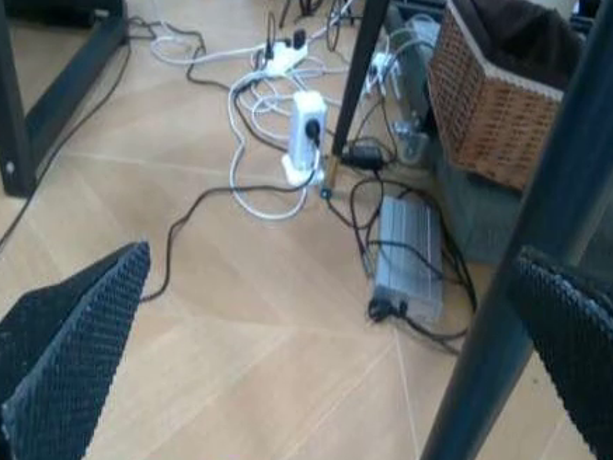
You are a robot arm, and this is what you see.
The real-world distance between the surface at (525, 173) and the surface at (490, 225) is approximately 11.7cm.
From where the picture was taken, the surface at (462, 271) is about 104.9cm away.
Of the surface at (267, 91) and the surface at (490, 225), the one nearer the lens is the surface at (490, 225).
